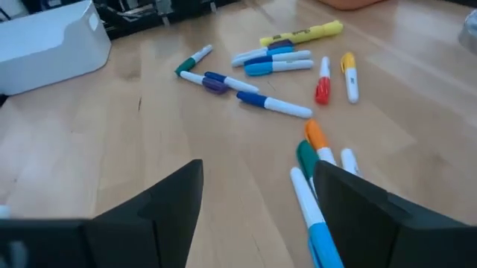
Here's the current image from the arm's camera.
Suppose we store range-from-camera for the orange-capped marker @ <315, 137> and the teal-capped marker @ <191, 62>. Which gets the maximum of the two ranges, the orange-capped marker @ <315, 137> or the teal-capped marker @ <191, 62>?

the teal-capped marker

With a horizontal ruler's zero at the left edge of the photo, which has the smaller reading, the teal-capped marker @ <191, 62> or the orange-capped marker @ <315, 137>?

the teal-capped marker

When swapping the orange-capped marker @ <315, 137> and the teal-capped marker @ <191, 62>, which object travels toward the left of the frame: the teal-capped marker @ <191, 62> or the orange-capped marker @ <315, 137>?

the orange-capped marker

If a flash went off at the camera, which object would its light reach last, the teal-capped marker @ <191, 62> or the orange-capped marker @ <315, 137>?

the teal-capped marker

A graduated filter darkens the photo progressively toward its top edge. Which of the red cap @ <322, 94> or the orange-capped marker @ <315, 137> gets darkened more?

the red cap

